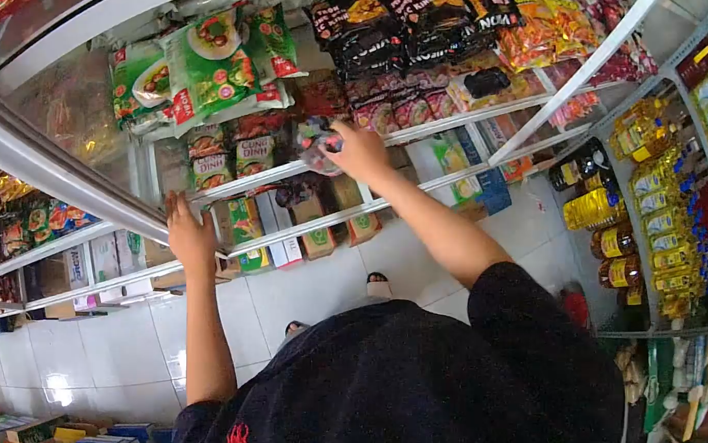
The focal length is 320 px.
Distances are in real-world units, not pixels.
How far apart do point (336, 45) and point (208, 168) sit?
1.629 ft

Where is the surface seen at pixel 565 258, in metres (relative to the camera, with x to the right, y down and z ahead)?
(1.168, 0.225, 1.449)

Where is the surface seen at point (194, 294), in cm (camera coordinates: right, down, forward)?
(-22.4, 11.0, 40.5)

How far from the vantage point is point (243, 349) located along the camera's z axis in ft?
4.098

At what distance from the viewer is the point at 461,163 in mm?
1193

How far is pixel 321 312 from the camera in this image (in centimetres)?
127.5

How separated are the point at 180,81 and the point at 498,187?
47.15 inches

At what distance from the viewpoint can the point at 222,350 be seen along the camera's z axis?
0.391 m

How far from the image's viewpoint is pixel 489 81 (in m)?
0.558

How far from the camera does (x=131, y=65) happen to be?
13.55 inches

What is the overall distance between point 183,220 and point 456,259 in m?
0.382

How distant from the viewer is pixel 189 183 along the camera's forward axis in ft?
2.537

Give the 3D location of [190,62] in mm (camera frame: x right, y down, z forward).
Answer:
(-213, -210, 340)

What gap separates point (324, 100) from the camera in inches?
31.38

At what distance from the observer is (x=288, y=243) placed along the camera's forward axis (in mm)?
1036
